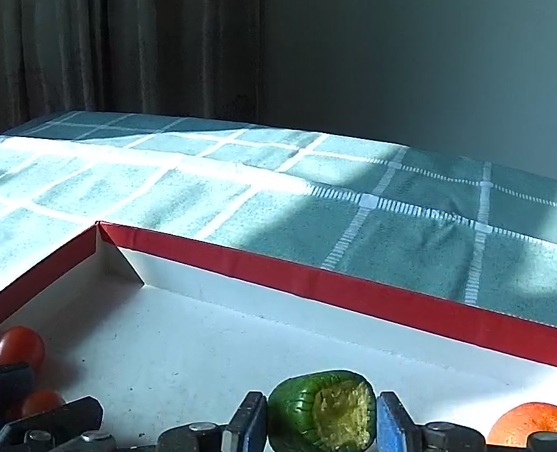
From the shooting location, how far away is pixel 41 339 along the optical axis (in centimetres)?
21.3

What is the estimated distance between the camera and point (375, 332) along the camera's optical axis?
22.5 centimetres

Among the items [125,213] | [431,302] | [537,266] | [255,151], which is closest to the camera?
[431,302]

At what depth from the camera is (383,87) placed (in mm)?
1077

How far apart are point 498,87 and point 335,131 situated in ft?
1.407

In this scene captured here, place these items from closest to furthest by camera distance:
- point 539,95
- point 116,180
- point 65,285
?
point 65,285, point 116,180, point 539,95

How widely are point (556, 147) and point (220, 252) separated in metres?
0.882

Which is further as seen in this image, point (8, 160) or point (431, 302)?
point (8, 160)

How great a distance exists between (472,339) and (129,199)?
286mm

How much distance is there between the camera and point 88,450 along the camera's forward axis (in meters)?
0.078

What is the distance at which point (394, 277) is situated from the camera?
291mm

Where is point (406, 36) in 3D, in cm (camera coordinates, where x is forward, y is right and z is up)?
(100.0, 27.4, 43.1)

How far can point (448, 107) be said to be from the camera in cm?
99.9

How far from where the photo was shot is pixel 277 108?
50.45 inches

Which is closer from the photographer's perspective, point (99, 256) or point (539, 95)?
point (99, 256)

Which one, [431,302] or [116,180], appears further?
[116,180]

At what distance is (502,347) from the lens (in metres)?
0.202

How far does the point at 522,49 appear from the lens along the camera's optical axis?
850mm

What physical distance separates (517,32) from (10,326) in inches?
38.61

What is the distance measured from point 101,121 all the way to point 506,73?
30.44 inches

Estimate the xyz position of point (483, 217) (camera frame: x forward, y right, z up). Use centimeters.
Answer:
(36.6, 16.4, 1.0)

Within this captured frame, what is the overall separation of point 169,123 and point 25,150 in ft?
0.587

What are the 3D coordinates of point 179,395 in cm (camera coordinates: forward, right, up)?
(20.3, -4.5, -7.4)
